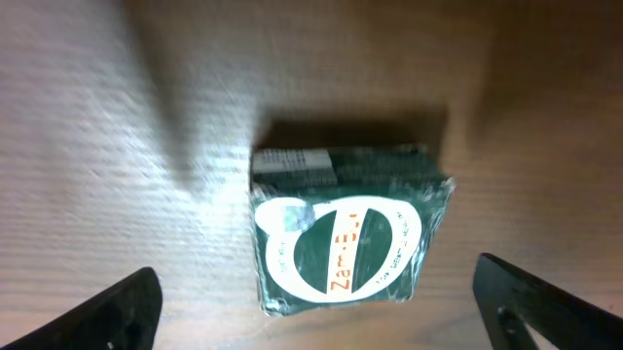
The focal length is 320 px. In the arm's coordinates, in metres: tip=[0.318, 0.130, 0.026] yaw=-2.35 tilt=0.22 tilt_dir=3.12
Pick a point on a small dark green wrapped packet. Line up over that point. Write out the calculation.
Small dark green wrapped packet: pixel (351, 233)
Spot straight below the gripper: (301, 252)
Offset right in the image ≈ 0.018 m
Offset up in the image ≈ 0.006 m
Image right, in the arm's axes = (cos(yaw), sin(yaw)) = (cos(-2.35), sin(-2.35)) = (-0.703, -0.711)
Image up, in the arm's axes = (-sin(yaw), cos(yaw)) = (0.711, -0.703)
Move = offset right · image right + offset up · image up = 0.018 · (-0.703, -0.711) + 0.006 · (0.711, -0.703) = (-0.008, -0.017) m
Target = tip + move = (0.318, 0.130) + (-0.008, -0.017) = (0.310, 0.113) m
Distance to move = √((-0.008)² + (-0.017)²) = 0.019 m
Lined up already (within 0.02 m)? 0.019 < 0.02, so yes
